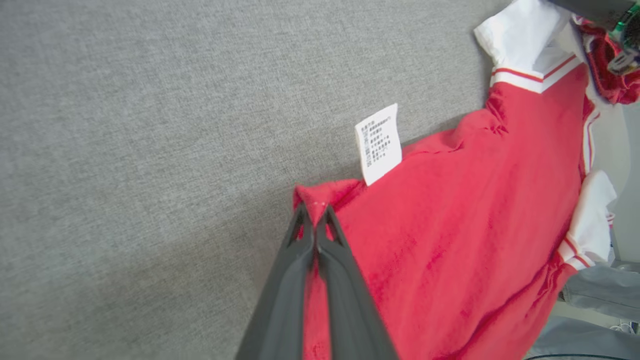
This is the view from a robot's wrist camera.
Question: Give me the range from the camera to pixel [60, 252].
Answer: About 4.0in from the camera.

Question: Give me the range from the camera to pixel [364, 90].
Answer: About 6.6in from the camera.

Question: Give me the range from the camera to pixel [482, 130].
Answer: About 7.5in from the camera.

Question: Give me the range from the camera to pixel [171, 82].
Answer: About 5.0in from the camera.

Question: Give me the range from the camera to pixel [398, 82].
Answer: About 7.2in from the camera.

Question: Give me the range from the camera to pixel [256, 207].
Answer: About 5.2in from the camera.

